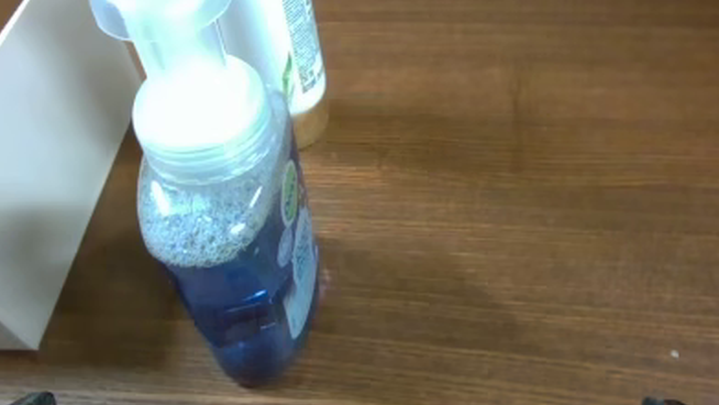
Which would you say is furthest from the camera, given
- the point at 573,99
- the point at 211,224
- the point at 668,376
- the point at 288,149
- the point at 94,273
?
the point at 573,99

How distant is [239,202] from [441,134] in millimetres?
187

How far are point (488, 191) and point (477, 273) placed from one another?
0.170 ft

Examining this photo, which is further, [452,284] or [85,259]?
[85,259]

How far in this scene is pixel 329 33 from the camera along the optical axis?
0.410 m

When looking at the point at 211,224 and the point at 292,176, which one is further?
the point at 292,176

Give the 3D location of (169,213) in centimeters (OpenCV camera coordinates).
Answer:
(-5.6, 0.3, 17.6)

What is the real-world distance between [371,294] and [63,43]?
195 millimetres

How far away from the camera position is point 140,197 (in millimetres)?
184

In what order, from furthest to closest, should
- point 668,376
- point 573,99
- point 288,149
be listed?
point 573,99 → point 668,376 → point 288,149

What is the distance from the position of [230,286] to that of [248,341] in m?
0.035

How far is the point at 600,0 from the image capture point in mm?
414

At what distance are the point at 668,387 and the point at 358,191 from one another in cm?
17.0

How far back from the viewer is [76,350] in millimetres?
268

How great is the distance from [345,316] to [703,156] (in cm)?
21.1

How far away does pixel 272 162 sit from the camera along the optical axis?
18.5 cm

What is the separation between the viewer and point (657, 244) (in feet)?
0.931

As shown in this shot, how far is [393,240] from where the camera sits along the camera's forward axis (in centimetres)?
29.5

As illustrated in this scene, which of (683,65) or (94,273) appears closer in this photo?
(94,273)

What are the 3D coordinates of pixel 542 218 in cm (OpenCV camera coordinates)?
(9.2, 0.8, 29.8)

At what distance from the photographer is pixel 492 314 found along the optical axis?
26.6 centimetres

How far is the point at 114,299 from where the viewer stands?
285mm

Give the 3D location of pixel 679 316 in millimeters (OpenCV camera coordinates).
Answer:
(141, 50, 259)
